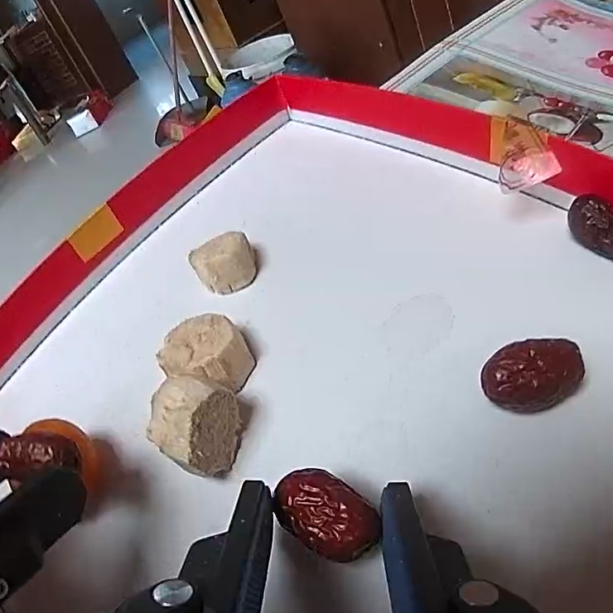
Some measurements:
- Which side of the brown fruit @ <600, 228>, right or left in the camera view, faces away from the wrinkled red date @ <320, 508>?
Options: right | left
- right
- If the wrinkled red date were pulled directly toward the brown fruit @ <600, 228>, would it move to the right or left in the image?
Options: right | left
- right
